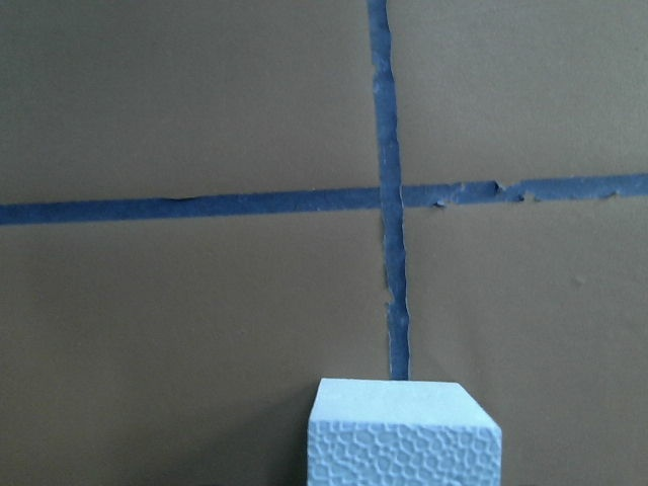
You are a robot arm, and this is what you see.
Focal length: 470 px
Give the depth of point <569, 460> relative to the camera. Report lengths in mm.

199 mm

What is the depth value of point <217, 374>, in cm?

20.7 cm

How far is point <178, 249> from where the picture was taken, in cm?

21.2 cm

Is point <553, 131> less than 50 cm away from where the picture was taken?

yes

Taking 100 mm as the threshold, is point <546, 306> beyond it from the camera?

yes

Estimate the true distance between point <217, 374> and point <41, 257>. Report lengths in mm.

97 mm

